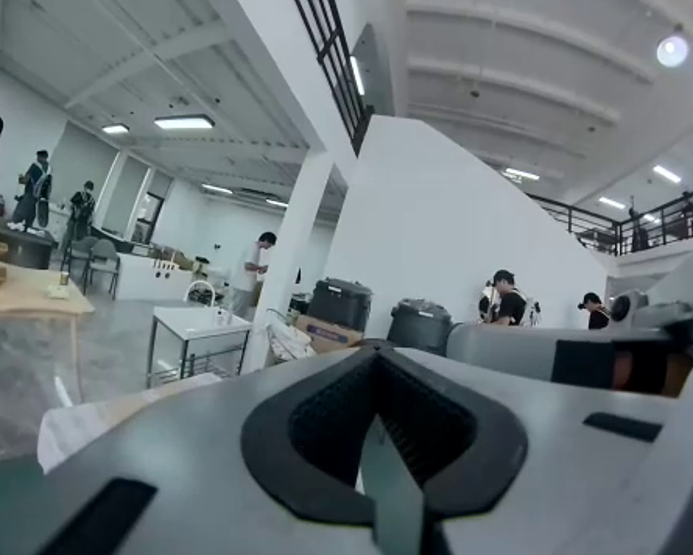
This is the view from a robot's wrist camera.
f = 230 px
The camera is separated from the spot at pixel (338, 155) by 2.441 m.
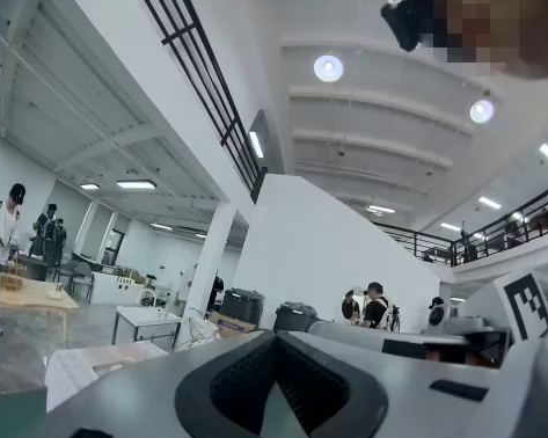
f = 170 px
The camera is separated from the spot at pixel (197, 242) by 5.671 m.
